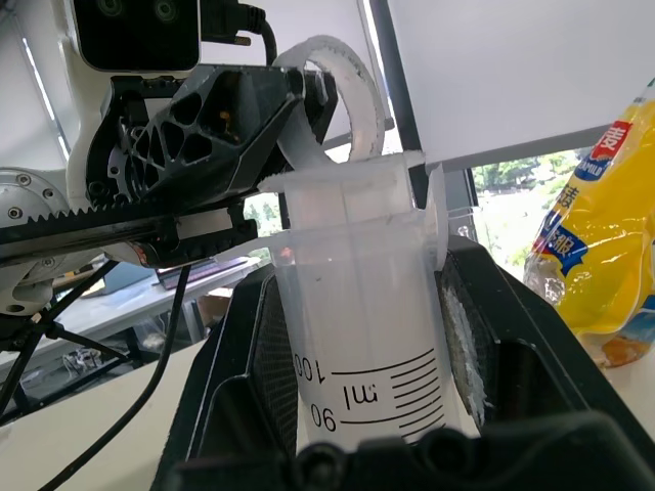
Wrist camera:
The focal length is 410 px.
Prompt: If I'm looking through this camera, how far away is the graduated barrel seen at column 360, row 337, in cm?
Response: 7.8 cm

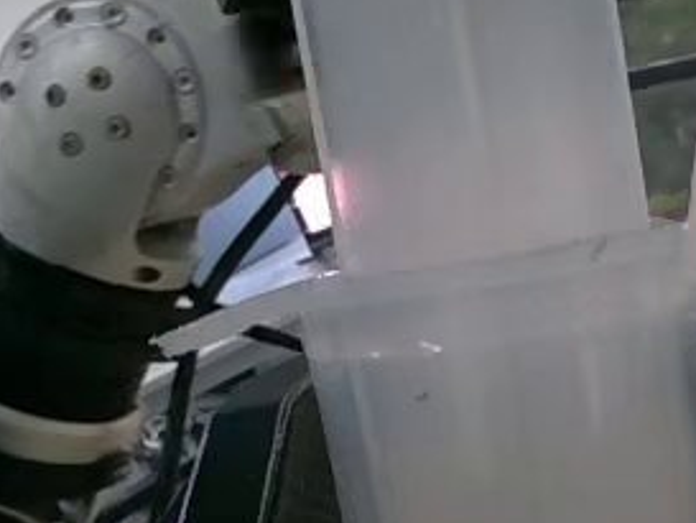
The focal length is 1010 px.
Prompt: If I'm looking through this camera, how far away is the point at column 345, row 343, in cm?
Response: 7.9 cm

